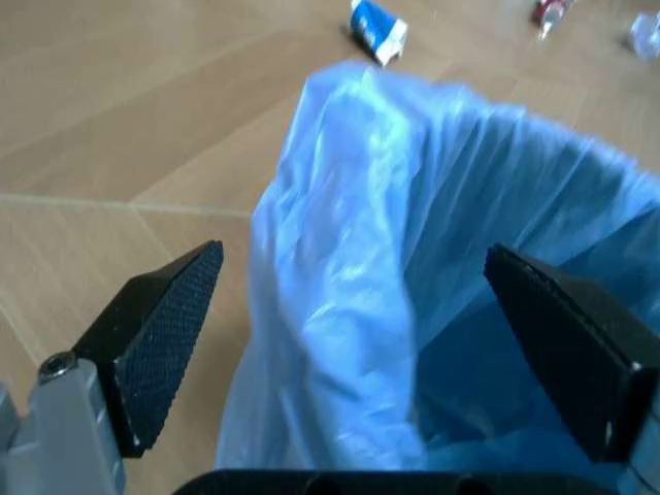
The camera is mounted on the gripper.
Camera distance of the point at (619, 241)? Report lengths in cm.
Approx. 19.7cm.

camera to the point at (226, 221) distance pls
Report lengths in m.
Approx. 0.421m.

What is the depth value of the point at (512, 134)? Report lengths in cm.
Approx. 19.4cm.

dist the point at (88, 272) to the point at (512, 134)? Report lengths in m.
Approx. 0.399m.

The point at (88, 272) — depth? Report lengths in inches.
Approx. 13.8in.

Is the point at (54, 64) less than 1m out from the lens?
Yes.

